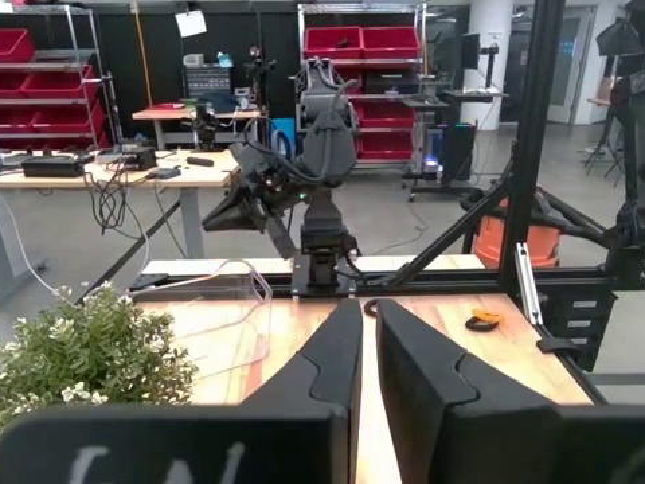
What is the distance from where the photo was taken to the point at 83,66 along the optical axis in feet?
14.11

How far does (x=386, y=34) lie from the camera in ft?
14.43

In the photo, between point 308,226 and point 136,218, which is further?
point 136,218

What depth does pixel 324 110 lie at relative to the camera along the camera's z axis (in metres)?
0.56

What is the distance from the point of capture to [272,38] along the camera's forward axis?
4.51 metres

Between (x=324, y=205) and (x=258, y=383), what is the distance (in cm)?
33.2

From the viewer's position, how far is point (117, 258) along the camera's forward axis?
2991mm

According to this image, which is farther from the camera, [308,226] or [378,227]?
[378,227]

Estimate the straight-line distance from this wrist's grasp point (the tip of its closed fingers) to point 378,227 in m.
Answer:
3.32

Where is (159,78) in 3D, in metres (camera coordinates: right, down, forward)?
(-1.701, -1.701, 4.560)

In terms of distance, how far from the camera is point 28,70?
429.5 cm

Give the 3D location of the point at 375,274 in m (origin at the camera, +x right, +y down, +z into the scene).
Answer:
(0.108, 0.067, 0.880)

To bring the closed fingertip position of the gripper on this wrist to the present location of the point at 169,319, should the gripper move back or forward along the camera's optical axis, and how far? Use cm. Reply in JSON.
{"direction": "forward", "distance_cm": 37.3}

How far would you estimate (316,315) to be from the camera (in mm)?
789

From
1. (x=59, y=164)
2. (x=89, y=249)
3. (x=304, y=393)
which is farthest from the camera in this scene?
(x=89, y=249)

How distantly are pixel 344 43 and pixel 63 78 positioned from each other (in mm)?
2855

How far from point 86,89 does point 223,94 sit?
133.4cm

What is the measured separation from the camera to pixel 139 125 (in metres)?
4.68

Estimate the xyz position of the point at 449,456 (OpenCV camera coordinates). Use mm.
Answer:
(17, 29, 59)

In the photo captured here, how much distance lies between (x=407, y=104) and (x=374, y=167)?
77.3 centimetres

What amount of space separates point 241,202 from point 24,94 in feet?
16.17

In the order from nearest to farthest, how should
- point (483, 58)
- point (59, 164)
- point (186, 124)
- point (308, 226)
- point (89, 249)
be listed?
point (308, 226), point (59, 164), point (89, 249), point (483, 58), point (186, 124)

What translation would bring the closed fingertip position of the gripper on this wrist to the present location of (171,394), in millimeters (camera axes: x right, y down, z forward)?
(-164, 134, 328)

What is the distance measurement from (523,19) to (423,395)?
4.60 meters

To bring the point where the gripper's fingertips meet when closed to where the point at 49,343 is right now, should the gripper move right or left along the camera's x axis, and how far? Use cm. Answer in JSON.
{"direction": "left", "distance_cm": 24.8}

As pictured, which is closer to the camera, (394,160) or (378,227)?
(378,227)

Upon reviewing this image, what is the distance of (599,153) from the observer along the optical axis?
4.91 m
